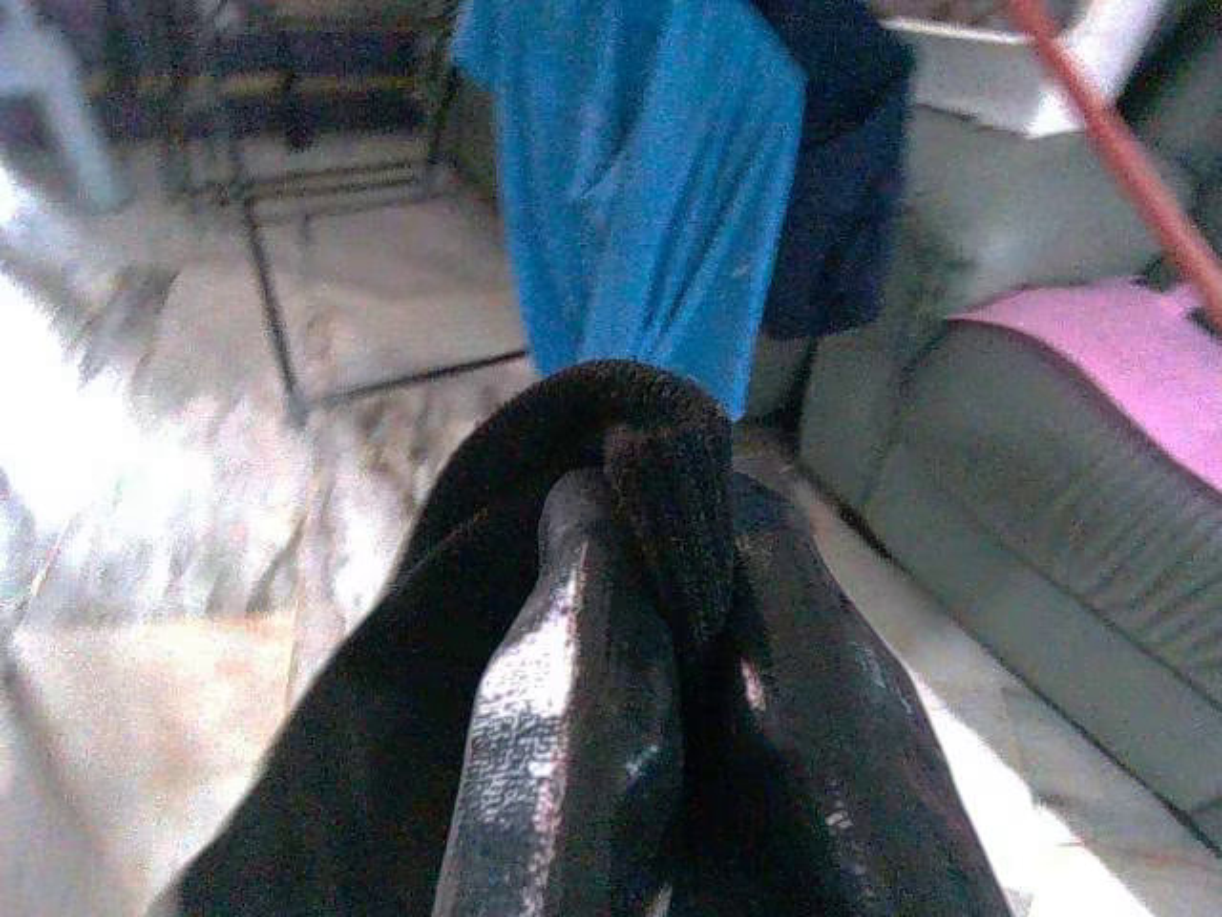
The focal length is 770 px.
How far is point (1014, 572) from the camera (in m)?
0.927
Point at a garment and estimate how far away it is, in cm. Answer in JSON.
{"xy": [669, 667], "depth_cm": 5.8}
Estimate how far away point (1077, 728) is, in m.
0.978
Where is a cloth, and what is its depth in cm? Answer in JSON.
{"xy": [652, 115], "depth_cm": 81.7}
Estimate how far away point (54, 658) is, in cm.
88.7
